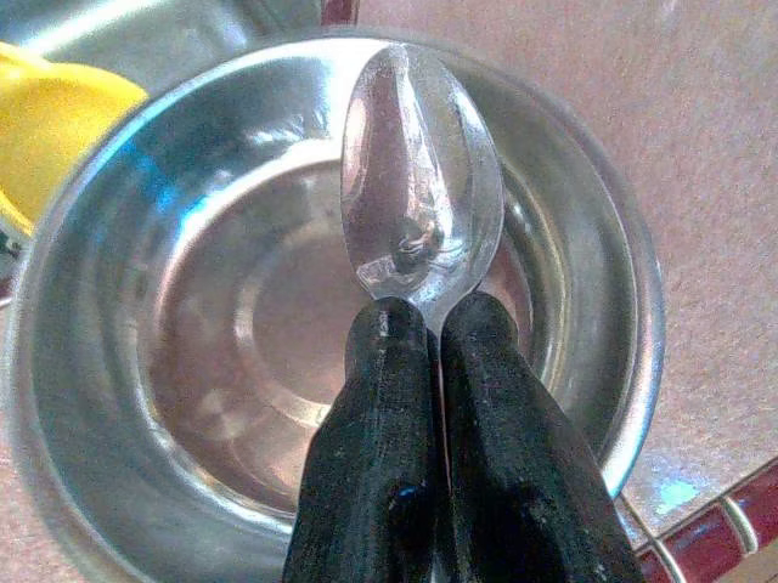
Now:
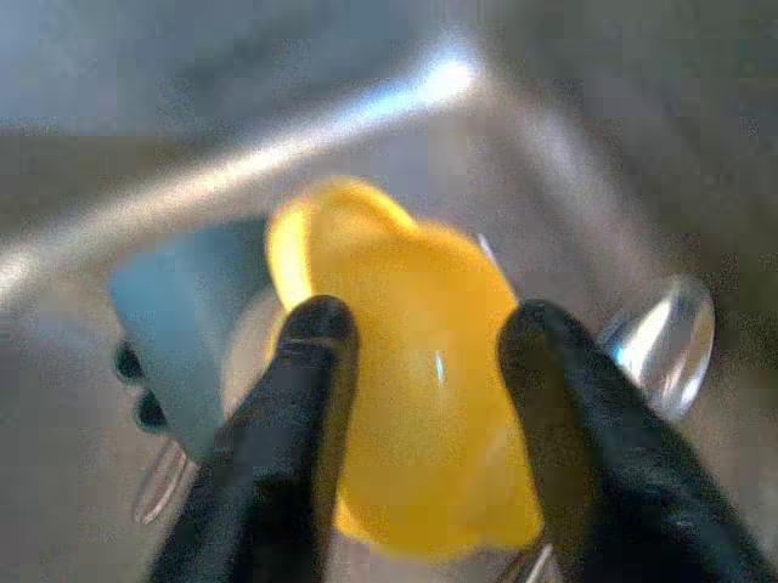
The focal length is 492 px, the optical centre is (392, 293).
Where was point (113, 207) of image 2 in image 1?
out of view
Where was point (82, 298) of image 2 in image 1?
out of view
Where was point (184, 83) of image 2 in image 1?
out of view
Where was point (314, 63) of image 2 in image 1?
out of view
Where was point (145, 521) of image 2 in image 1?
out of view
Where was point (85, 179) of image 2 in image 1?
out of view
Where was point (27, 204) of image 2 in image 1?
out of view
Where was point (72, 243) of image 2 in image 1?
out of view
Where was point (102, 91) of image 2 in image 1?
out of view
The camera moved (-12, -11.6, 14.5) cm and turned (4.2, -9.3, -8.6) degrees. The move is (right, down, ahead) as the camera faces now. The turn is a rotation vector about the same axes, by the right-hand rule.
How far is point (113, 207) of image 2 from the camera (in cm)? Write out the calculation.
Same point in image 1: out of view, so can't triangulate
Depth ≈ 27.2 cm
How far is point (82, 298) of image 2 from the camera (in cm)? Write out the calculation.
Same point in image 1: out of view, so can't triangulate
Depth ≈ 28.0 cm
